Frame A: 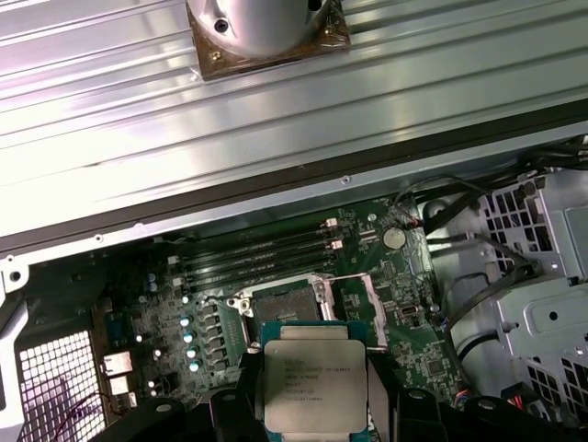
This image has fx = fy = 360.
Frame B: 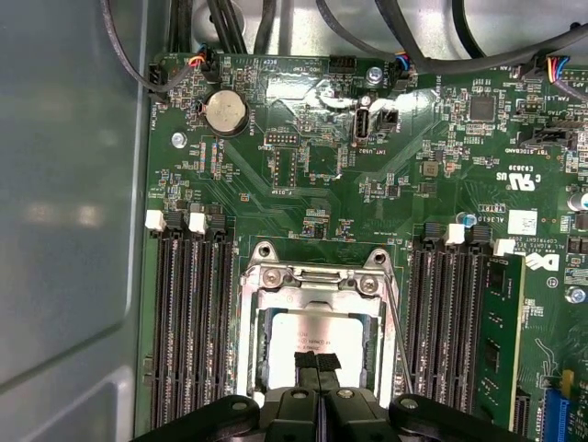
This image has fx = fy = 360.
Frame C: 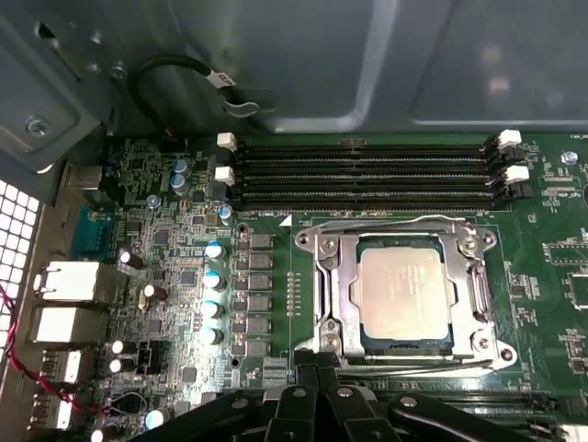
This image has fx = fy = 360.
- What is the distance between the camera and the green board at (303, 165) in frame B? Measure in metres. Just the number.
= 0.178
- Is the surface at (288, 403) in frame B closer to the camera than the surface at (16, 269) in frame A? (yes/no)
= yes
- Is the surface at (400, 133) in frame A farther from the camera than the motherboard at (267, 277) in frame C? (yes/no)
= yes
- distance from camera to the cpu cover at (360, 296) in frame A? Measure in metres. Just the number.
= 0.337
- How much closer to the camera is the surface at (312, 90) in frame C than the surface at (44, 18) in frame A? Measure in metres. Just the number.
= 0.201
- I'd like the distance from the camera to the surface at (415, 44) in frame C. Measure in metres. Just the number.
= 0.149
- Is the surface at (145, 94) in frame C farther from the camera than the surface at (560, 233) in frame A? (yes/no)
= no
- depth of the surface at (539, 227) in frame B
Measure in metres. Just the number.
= 0.171
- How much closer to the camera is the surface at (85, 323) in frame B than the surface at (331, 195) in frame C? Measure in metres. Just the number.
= 0.047
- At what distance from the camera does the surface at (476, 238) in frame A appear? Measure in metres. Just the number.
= 0.349
